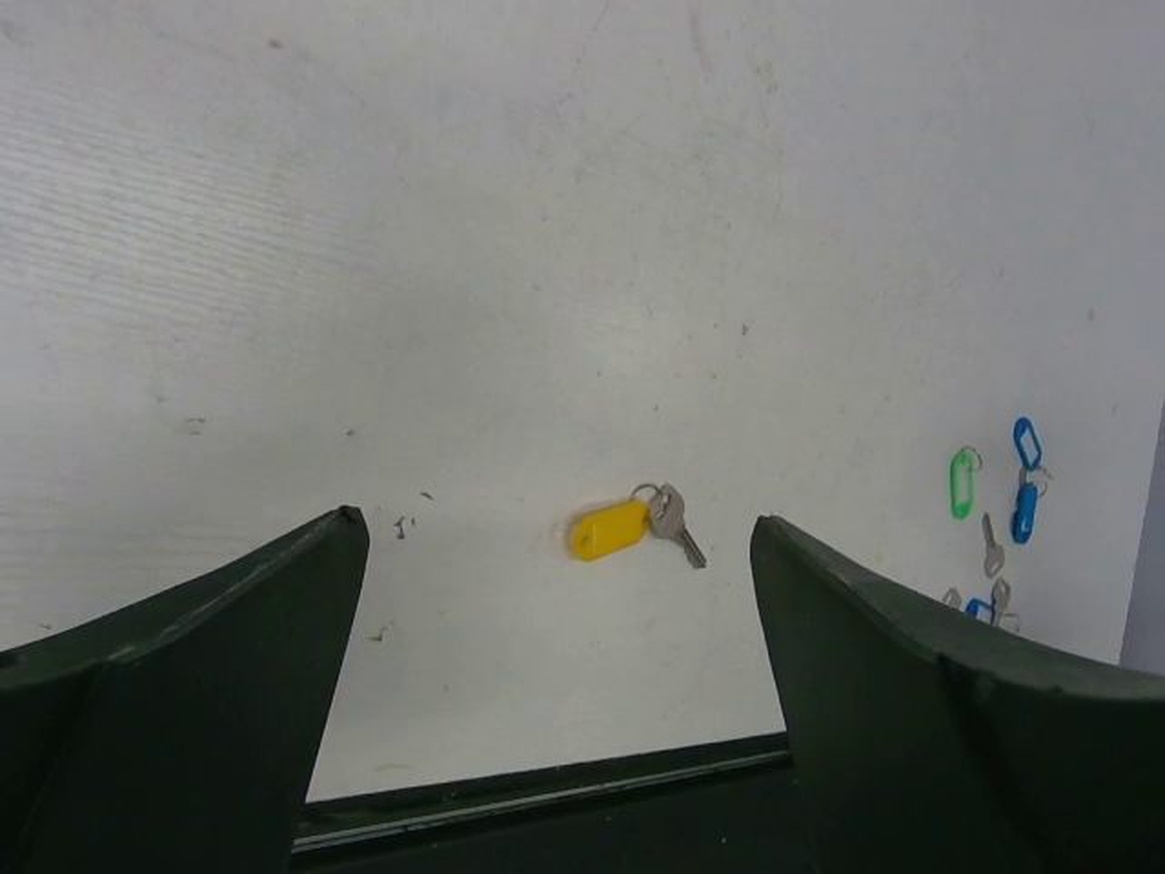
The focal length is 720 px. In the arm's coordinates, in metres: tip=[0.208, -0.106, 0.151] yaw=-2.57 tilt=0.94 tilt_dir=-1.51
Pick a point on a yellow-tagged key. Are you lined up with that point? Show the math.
Yellow-tagged key: pixel (678, 528)
Spot straight below the gripper: (356, 457)
Offset right in the image ≈ 0.155 m
Offset up in the image ≈ -0.044 m
Image right, in the arm's axes = (cos(yaw), sin(yaw)) = (cos(-2.57), sin(-2.57)) = (-0.841, -0.541)
Image up, in the arm's axes = (-sin(yaw), cos(yaw)) = (0.541, -0.841)
Move = offset right × image right + offset up × image up = 0.155 × (-0.841, -0.541) + (-0.044) × (0.541, -0.841) = (-0.154, -0.047) m
Target = tip + move = (0.208, -0.106) + (-0.154, -0.047) = (0.054, -0.153) m
Distance to move = √((-0.154)² + (-0.047)²) = 0.161 m
Lined up (within 0.02 m)? 0.161 ≥ 0.02, so no
